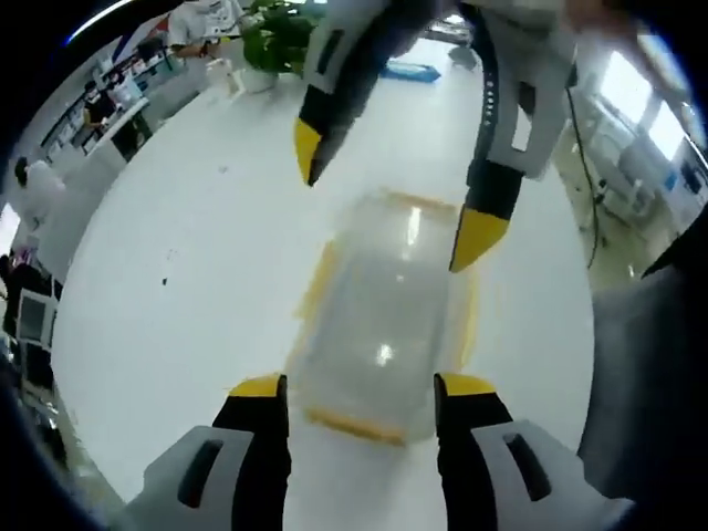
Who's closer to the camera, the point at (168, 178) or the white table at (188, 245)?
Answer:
white table at (188, 245)
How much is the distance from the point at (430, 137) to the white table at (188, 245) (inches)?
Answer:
16
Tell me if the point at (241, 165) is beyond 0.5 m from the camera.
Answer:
nope
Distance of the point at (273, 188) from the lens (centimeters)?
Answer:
30
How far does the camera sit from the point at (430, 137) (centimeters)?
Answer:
34
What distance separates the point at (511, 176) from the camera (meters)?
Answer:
0.07
